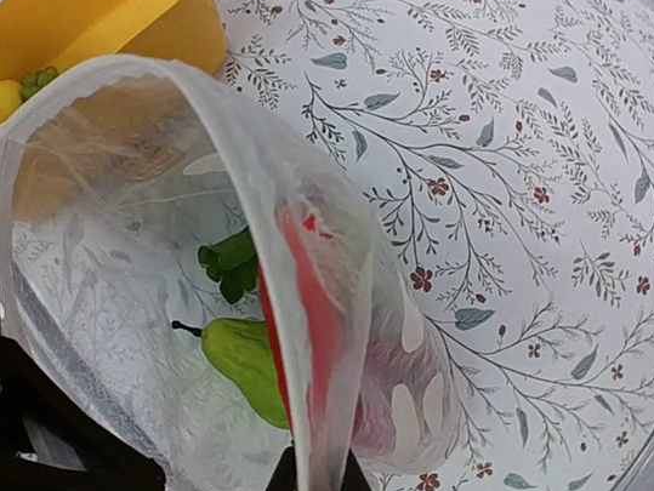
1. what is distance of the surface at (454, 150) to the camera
12.8 inches.
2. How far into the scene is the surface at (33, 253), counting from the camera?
That's 13.7 inches.
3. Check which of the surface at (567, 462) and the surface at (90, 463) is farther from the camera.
My answer is the surface at (567, 462).
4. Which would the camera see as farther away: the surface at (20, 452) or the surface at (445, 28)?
The surface at (445, 28) is further.
